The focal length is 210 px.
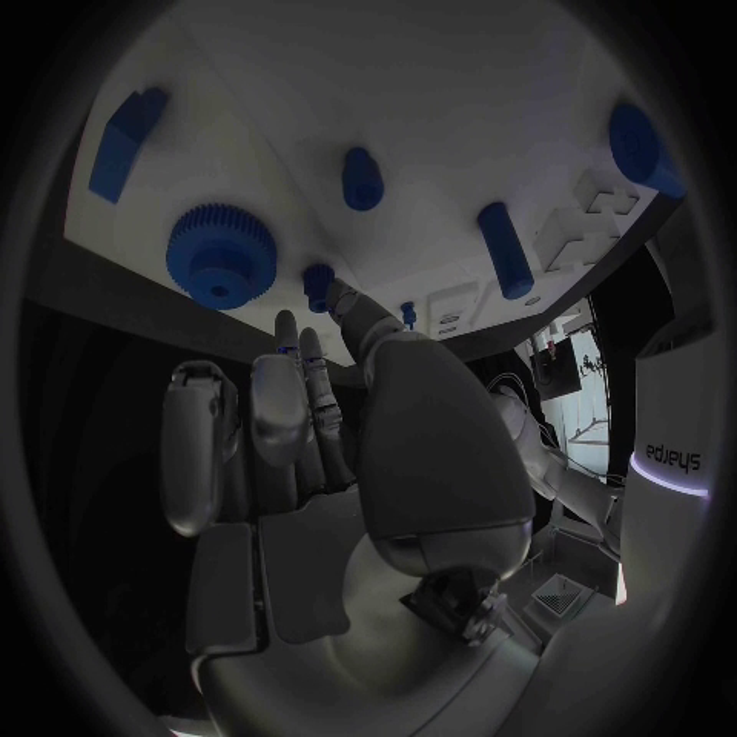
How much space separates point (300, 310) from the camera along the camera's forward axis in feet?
0.57

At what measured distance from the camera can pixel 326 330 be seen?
22.5 cm

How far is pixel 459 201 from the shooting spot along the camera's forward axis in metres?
0.08

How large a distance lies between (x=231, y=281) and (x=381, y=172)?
0.258ft

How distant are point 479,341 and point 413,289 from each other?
1.048 feet

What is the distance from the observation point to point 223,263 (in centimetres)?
7.7

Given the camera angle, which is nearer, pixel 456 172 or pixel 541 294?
pixel 456 172

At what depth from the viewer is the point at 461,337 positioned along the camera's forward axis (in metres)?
0.36

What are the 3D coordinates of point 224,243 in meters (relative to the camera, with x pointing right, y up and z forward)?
(-0.061, 0.045, 0.074)

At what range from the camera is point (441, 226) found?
9.2cm

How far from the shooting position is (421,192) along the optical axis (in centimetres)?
7.2

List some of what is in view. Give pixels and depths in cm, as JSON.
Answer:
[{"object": "blue gear", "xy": [223, 255], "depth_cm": 7.7}]

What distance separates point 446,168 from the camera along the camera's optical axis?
0.06m

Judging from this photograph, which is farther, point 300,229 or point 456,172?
point 300,229

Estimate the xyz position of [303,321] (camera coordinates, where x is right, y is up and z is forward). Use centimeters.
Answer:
(-5.6, 3.6, 19.3)

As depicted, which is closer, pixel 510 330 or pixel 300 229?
pixel 300 229

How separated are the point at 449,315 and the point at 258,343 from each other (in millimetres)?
219

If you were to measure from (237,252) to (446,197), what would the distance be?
97 millimetres
